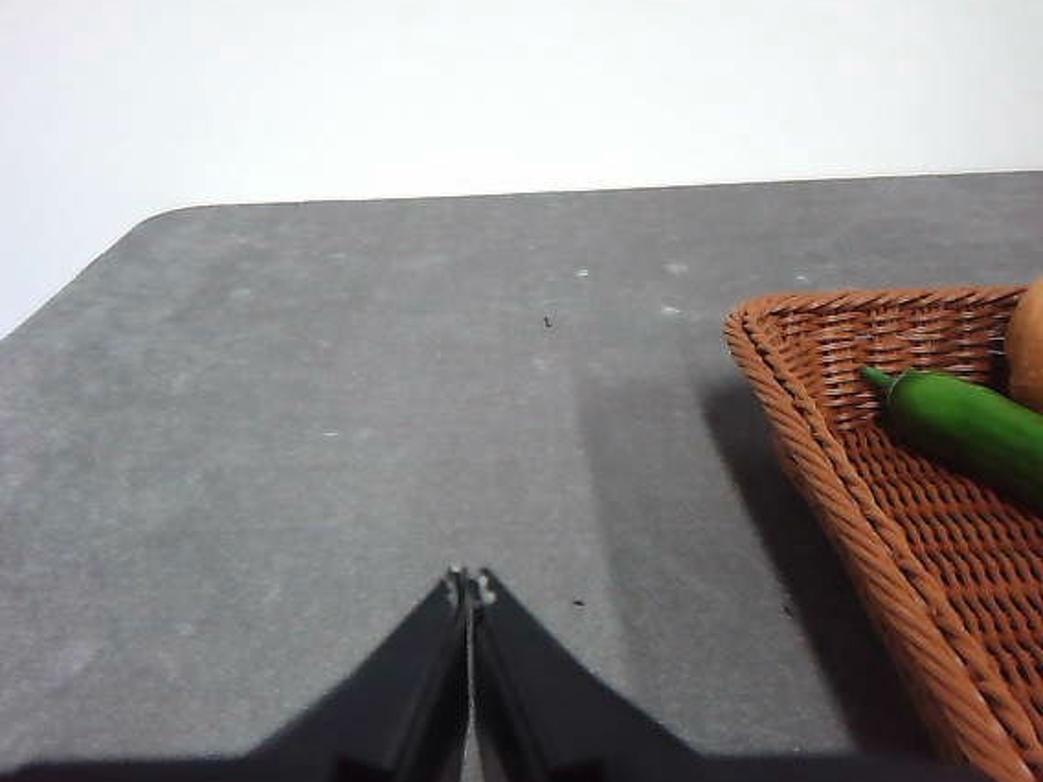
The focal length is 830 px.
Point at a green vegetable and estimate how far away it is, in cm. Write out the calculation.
Position in the image: (946, 417)
Edges: (943, 459), (981, 385)
Size in pixels = sqrt((981 - 943)^2 + (459 - 385)^2) = 83 px
Physical size ≈ 3.2 cm
Depth = focal length * physical size / size in pixels = 830 * 3.2 / 83 = 32.0 cm
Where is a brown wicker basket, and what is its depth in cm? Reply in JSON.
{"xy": [942, 557], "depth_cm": 29.6}
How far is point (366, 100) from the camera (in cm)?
70.0
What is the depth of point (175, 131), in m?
0.718
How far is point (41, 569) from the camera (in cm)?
32.9
